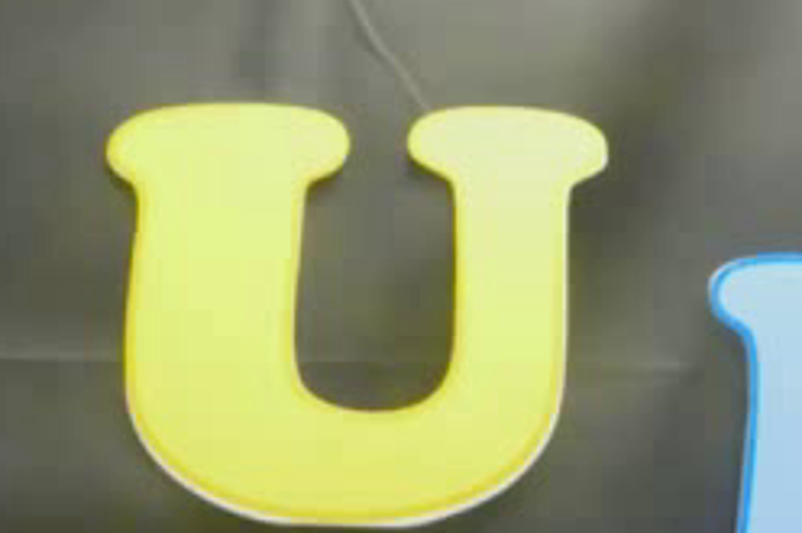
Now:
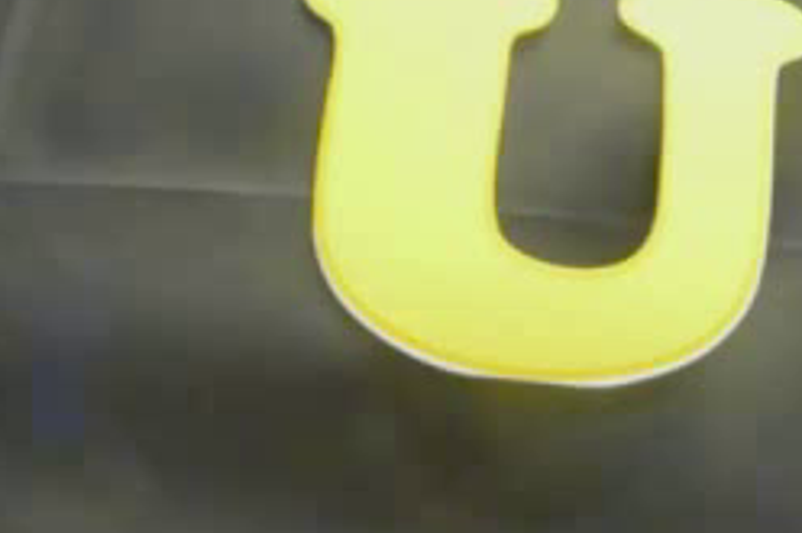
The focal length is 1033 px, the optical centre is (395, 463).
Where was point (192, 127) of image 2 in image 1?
[13, 294]
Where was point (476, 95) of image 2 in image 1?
[273, 247]
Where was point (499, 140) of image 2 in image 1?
[297, 291]
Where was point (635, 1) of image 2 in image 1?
[425, 134]
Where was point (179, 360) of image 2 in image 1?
[13, 516]
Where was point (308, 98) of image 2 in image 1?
[116, 261]
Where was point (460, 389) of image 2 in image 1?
out of view
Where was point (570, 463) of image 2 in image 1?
out of view
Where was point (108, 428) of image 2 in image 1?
out of view
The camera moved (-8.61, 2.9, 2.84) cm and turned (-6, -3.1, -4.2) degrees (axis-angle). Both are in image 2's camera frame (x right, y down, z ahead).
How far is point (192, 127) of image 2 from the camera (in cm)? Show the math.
Match in image 1: (13, 294)
Lens distortion: too large to triangulate
Estimated depth: about 66.0 cm
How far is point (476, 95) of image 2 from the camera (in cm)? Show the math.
Match in image 1: (273, 247)
Lens distortion: too large to triangulate
Estimated depth: about 65.3 cm
